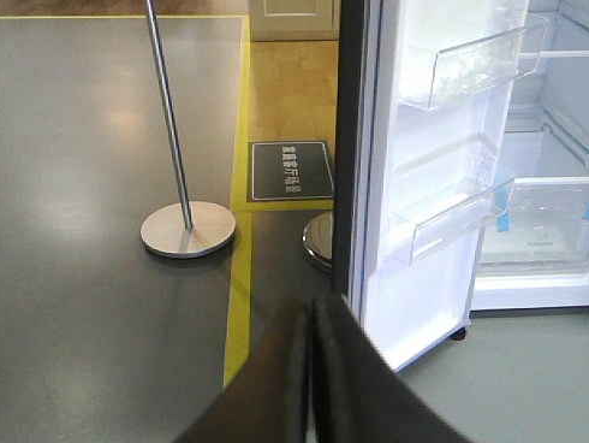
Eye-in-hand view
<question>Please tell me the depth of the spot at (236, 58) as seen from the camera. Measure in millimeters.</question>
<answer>Maybe 3163 millimeters.</answer>
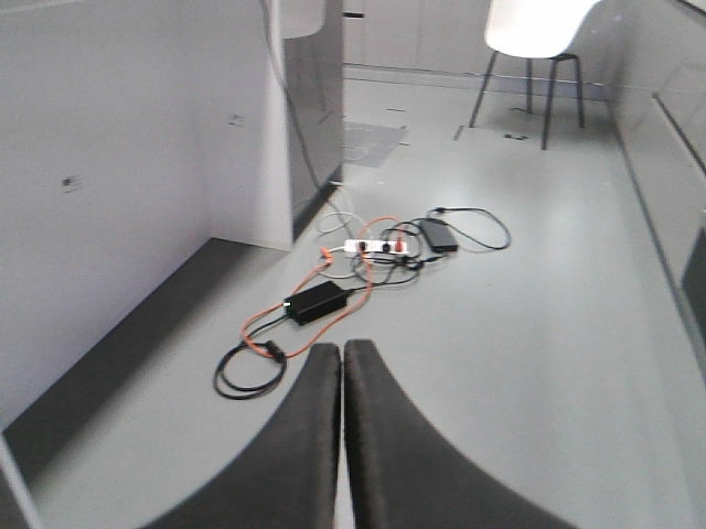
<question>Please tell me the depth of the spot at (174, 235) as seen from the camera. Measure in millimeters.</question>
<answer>Maybe 1758 millimeters.</answer>
